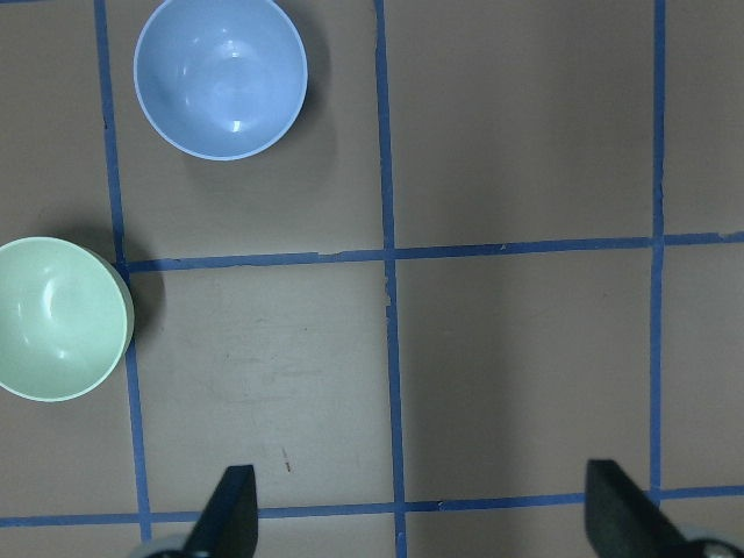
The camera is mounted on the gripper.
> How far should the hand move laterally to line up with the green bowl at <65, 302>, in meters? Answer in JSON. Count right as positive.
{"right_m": -0.293}
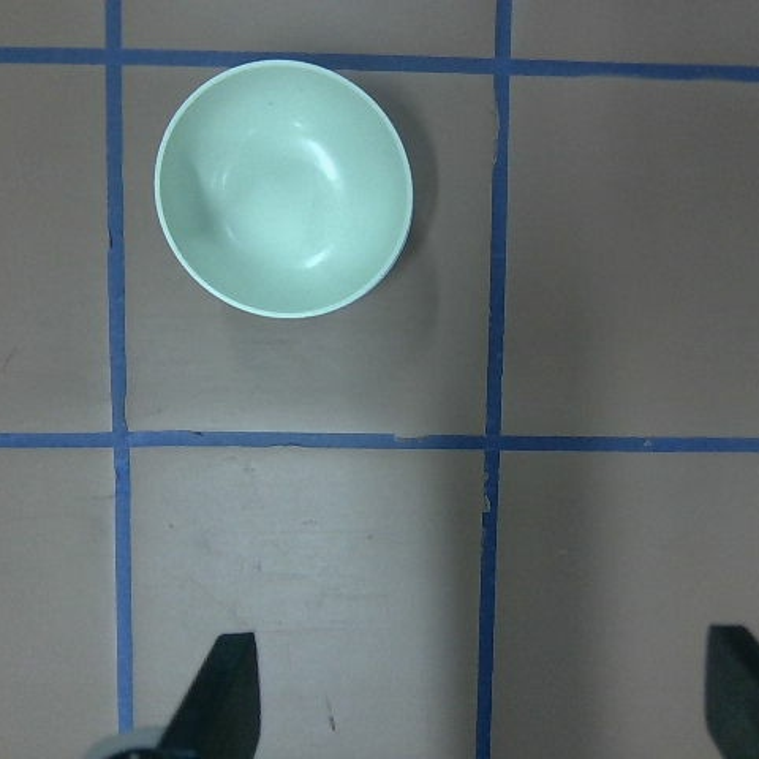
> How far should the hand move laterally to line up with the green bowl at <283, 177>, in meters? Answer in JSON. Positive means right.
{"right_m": -0.099}
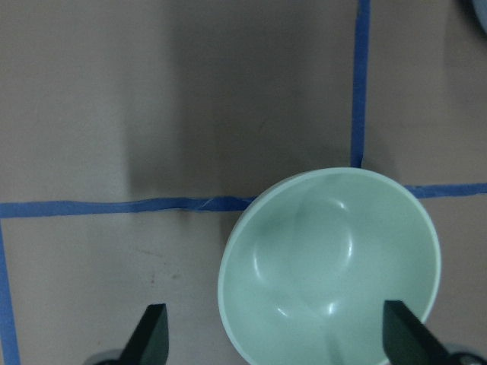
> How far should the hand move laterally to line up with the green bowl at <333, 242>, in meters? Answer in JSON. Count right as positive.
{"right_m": 0.044}
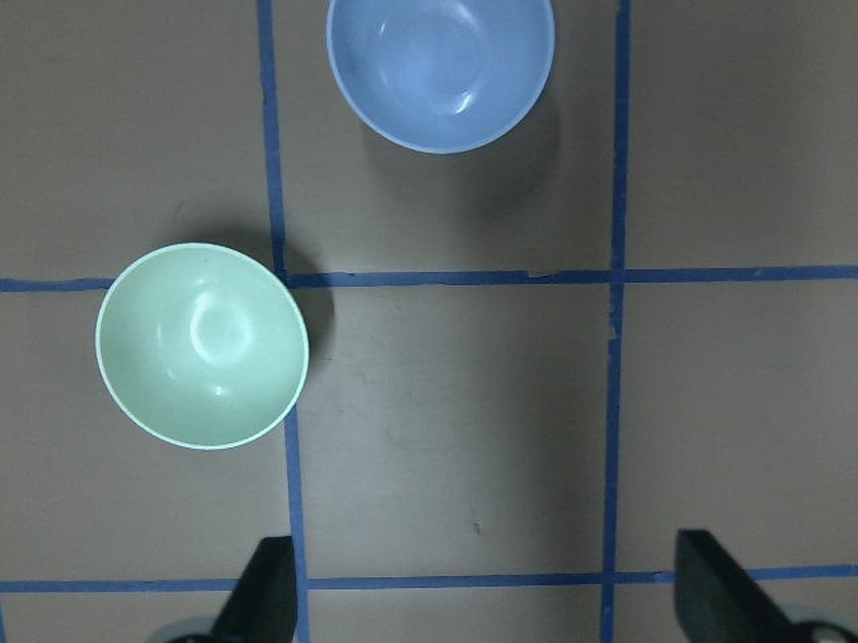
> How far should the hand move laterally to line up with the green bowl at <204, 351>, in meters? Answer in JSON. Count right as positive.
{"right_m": -0.179}
